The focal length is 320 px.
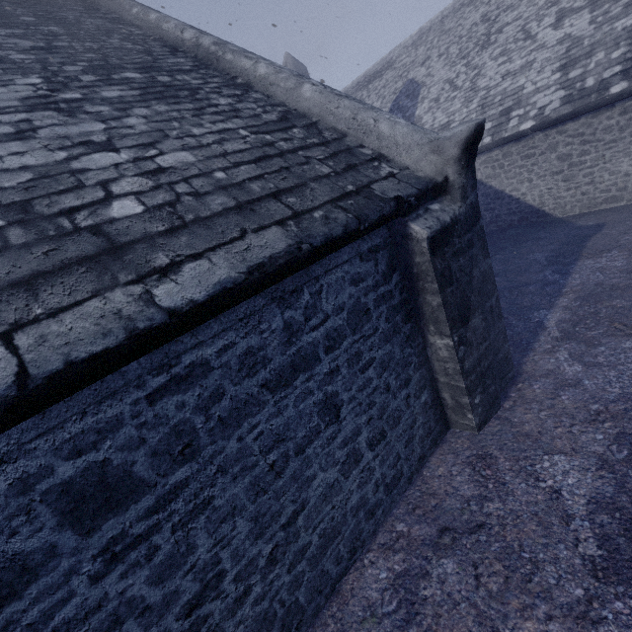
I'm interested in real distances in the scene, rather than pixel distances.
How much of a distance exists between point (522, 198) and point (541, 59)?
4.18 metres

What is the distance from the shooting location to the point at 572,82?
29.4 ft

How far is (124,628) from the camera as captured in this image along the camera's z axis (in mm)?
1832

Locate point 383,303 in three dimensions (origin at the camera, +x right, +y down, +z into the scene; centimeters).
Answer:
(68, -12, 320)

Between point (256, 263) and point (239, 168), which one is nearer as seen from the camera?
point (256, 263)

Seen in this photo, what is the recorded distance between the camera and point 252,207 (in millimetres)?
2596

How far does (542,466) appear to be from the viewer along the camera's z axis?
124 inches

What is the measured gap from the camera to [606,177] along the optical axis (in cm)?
895

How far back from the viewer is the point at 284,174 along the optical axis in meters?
3.03

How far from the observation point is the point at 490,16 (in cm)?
1245

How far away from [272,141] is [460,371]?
129 inches

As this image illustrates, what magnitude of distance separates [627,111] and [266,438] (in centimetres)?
1188

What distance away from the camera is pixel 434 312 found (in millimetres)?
3379

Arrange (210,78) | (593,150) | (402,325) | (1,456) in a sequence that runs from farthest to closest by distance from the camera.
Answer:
(593,150) → (210,78) → (402,325) → (1,456)

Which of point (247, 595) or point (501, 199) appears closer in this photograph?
point (247, 595)

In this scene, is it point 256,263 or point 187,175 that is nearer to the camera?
point 256,263

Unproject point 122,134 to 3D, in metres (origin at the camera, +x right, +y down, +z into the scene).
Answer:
(-1.83, -1.72, 2.99)

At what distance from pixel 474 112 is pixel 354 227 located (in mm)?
12099

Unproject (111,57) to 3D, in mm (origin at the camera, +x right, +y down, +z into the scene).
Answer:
(-2738, -3451, 4223)

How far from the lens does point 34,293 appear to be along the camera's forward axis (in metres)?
1.74

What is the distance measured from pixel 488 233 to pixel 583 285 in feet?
20.4

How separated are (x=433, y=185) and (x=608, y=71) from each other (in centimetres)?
956

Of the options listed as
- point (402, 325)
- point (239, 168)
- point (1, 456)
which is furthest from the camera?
point (402, 325)
